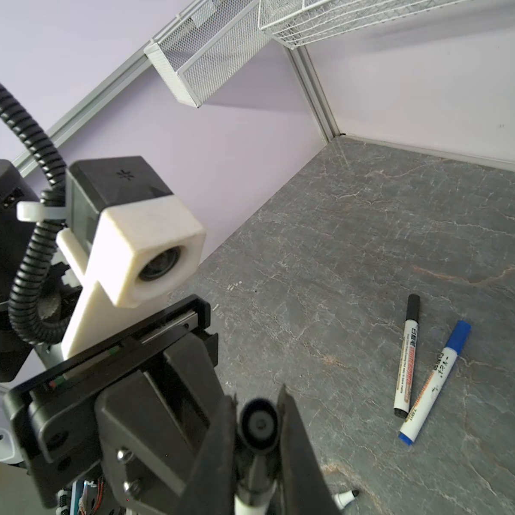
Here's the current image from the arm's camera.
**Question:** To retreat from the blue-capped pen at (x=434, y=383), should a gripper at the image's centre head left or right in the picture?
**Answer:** left

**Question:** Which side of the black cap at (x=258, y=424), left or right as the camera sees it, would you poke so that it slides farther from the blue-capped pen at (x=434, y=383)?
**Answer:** right

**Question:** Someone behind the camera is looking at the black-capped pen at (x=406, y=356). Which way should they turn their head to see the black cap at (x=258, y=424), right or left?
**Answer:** left

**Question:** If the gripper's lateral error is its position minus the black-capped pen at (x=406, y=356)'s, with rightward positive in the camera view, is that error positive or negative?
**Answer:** negative

